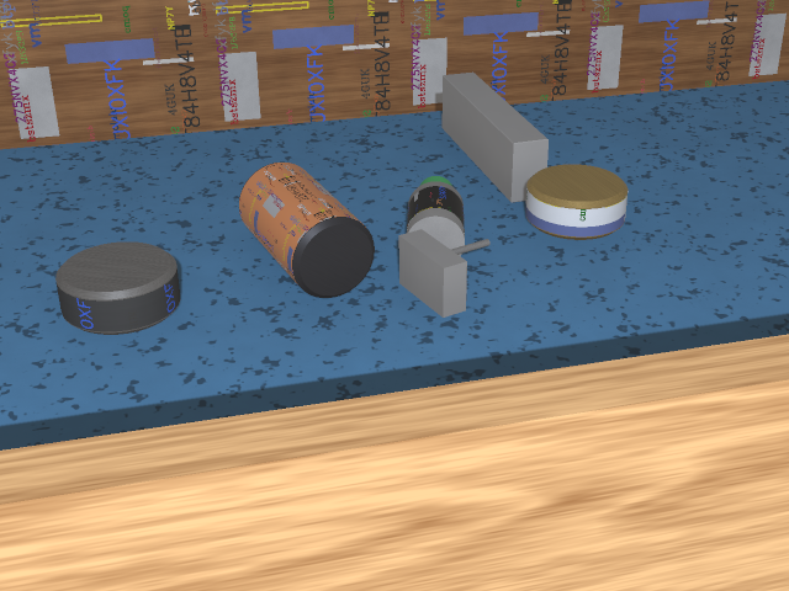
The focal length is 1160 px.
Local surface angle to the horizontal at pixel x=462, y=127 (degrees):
90
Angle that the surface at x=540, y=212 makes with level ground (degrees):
90
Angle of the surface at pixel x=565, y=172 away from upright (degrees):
90
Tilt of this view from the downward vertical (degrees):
60
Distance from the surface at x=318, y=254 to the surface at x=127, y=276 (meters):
0.136
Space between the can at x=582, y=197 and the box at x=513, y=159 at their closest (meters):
0.006
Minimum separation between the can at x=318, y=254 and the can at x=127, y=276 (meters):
0.070
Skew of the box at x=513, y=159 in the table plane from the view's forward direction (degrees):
17
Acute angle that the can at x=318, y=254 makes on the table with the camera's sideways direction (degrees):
64
